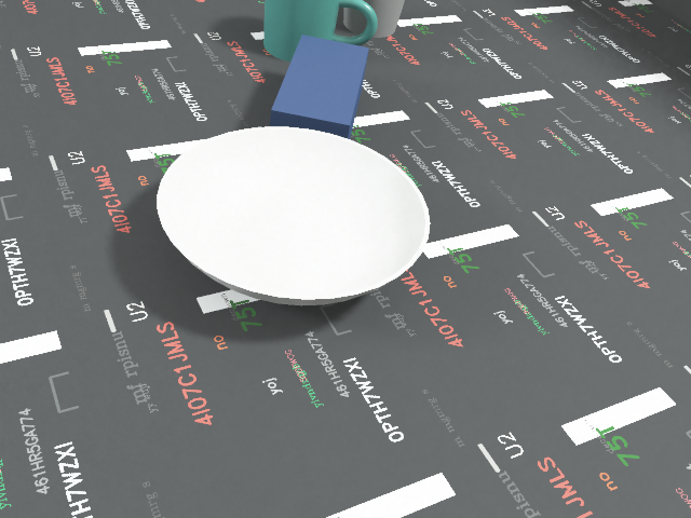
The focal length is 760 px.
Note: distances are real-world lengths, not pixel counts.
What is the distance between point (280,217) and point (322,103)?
10.7 cm
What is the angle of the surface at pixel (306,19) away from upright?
2 deg
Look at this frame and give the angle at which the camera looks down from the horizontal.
42 deg
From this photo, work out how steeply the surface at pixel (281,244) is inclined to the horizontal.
0 deg
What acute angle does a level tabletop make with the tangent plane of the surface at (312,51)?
0 deg
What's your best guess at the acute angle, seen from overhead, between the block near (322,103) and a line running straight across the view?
82 deg
